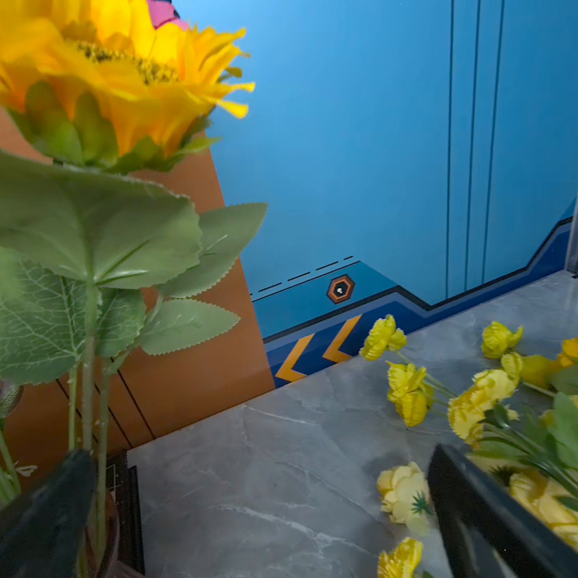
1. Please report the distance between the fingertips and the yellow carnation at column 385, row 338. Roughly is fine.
Looks like 37 centimeters.
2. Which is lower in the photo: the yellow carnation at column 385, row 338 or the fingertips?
The fingertips are lower in the photo.
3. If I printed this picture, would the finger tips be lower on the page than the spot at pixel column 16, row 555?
No.
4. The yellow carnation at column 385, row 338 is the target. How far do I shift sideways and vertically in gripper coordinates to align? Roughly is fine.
It's 15 centimeters to the right and 18 centimeters down.
